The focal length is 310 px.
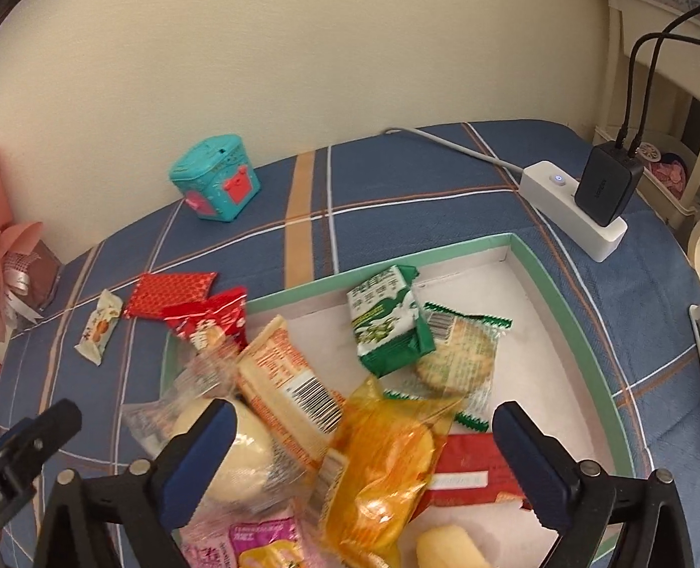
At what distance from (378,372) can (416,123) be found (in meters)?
0.360

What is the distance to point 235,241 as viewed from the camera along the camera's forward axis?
12.29 inches

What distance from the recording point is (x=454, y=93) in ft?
1.150

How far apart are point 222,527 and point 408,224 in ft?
0.893

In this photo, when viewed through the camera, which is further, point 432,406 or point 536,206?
point 536,206

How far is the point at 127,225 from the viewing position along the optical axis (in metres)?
0.436

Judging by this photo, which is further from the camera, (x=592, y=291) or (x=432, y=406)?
(x=592, y=291)

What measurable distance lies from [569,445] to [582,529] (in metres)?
0.144

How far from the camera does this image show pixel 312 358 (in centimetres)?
21.6

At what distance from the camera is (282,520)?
12.7 centimetres

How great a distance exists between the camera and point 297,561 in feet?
0.376

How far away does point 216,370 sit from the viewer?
0.149m

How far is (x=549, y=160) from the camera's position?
1.007ft

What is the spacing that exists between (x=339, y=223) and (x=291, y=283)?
74 mm

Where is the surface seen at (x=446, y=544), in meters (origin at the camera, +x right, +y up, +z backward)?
(0.048, -0.129, -0.108)

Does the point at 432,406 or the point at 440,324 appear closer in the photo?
the point at 432,406

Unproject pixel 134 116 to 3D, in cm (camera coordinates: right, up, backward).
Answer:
(-30.1, 24.2, -30.6)

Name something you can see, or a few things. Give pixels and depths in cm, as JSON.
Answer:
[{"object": "round cracker packet", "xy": [456, 359], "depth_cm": 17.0}, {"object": "teal tin", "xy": [216, 176], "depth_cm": 30.0}, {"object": "green biscuit pack", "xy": [386, 327], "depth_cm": 17.0}, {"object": "red crinkled bag", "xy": [211, 324], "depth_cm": 19.8}, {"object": "red-and-white pack", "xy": [471, 475], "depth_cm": 12.7}, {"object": "pink packet", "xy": [261, 555], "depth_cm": 11.1}]
